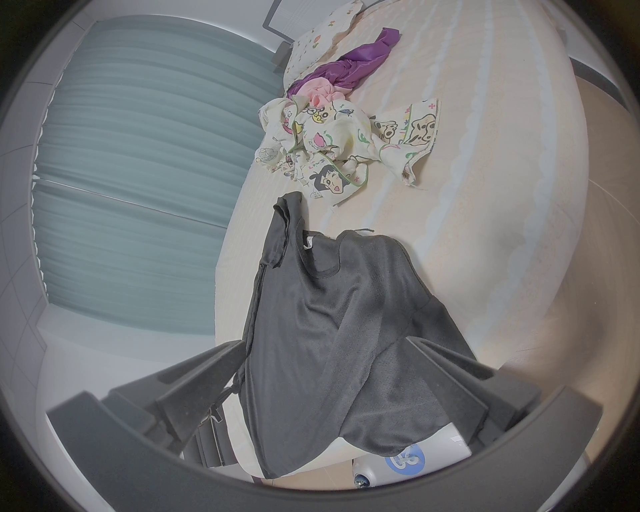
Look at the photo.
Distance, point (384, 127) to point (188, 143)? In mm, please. roughly 1632mm
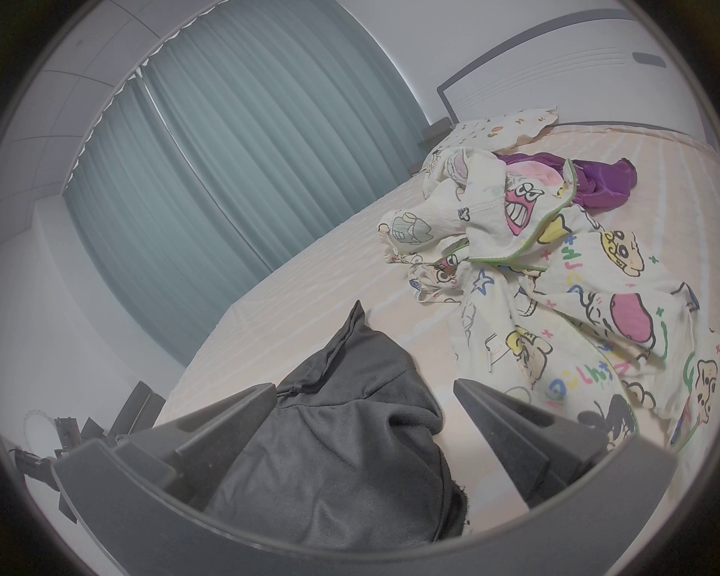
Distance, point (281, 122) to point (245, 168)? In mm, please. roughly 413mm
